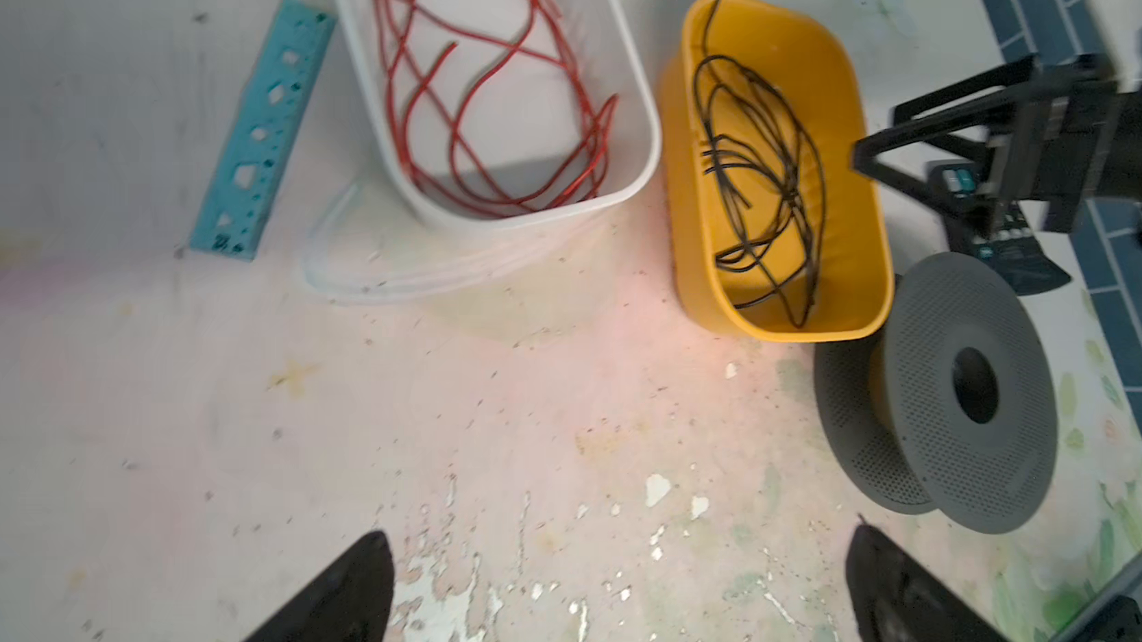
Q: How long is the blue ruler @ <275, 96> in actual size in millimeters?
A: I'd guess 157 millimetres.
Q: I'd like the distance from the camera to the blue ruler @ <275, 96>. Measure in millimeters.
A: Its depth is about 281 millimetres.
Q: Measure the yellow tub @ <768, 36> to the blue ruler @ <275, 96>, straight line. Measure in millimeters.
A: About 363 millimetres apart.
Q: i need the depth for the yellow tub @ <768, 36>
Measure in millimeters.
A: Approximately 387 millimetres.
